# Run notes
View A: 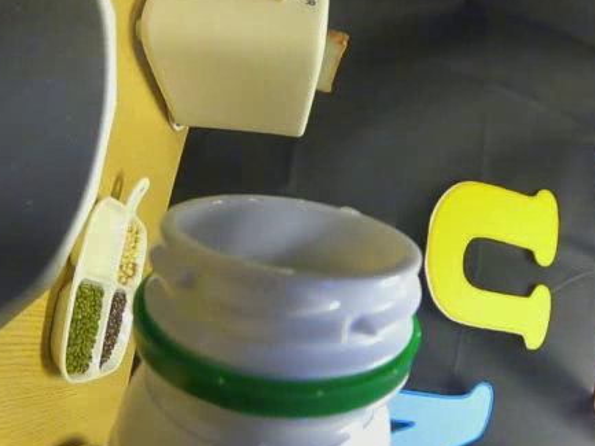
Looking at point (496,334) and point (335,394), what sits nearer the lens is point (335,394).
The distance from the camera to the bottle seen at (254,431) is 6.0 cm.
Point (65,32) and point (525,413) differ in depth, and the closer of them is point (65,32).
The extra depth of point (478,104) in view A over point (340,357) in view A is 84.4 cm.
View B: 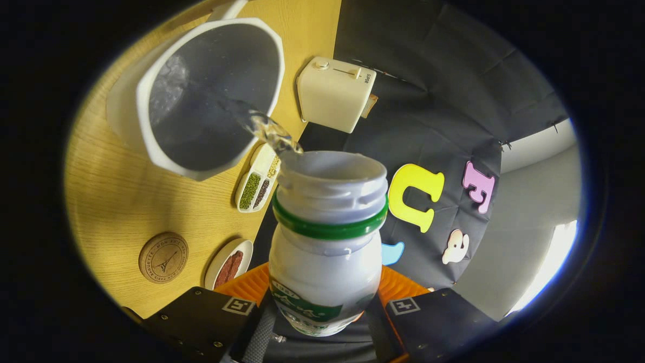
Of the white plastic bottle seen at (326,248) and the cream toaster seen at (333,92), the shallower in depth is the white plastic bottle.
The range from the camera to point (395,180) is 76.2 cm.
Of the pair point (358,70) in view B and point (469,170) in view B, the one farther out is point (469,170) in view B.
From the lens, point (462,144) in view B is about 85.4 cm away.
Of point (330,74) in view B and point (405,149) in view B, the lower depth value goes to point (330,74) in view B.
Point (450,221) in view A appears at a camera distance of 80.6 cm.
